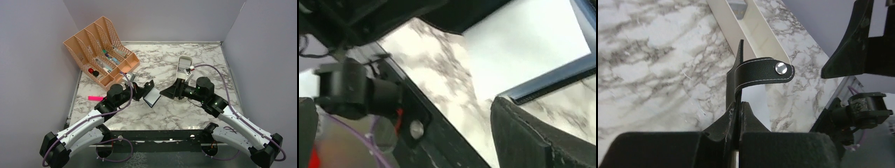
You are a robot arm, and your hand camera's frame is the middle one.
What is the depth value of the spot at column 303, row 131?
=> About 5.0 inches.
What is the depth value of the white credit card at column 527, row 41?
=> About 9.3 inches.
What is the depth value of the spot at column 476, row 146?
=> About 17.6 inches.
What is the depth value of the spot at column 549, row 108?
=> About 14.9 inches.
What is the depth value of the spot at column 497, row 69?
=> About 9.7 inches.
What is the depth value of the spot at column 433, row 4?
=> About 9.4 inches.
